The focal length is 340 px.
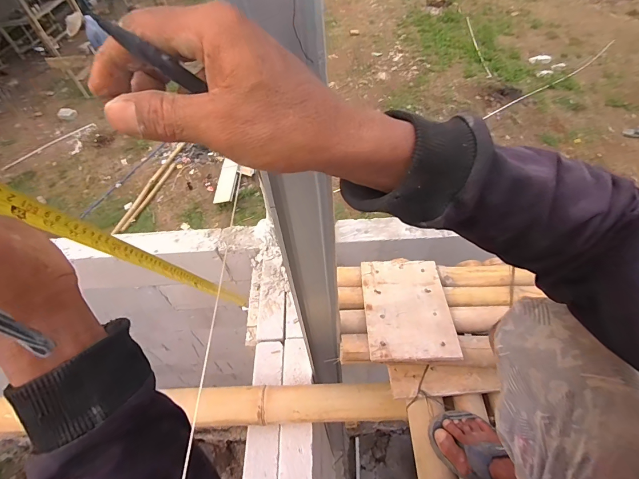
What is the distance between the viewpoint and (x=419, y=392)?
68.3 centimetres

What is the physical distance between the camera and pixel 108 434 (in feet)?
0.668

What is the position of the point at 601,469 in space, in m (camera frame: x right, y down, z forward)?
(0.241, 0.197, 0.288)

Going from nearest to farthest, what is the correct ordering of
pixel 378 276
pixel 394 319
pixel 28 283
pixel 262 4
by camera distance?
pixel 28 283, pixel 262 4, pixel 394 319, pixel 378 276

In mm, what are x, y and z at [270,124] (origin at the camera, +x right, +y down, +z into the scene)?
(-23, -53, 158)

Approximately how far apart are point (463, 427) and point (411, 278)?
30.2 cm

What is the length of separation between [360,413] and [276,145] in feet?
2.381

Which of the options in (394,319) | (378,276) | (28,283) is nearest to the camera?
(28,283)

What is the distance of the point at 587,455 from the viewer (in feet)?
0.960

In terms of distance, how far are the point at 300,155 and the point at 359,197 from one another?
68mm

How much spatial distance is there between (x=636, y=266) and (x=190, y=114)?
27.0 centimetres

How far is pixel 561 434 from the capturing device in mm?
297

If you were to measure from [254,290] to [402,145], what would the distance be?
100.1 centimetres

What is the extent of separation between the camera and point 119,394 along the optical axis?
21.5cm

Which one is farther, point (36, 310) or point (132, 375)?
point (132, 375)

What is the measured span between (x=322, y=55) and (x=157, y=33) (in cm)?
14.6

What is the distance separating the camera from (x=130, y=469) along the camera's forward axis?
0.211m

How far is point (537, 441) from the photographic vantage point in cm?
31.8

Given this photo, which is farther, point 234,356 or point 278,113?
point 234,356

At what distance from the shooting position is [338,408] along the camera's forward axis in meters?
0.753

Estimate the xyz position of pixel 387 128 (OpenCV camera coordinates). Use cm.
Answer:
(3.6, -5.9, 18.1)

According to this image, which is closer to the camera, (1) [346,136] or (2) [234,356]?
(1) [346,136]

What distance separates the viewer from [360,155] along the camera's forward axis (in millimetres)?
176
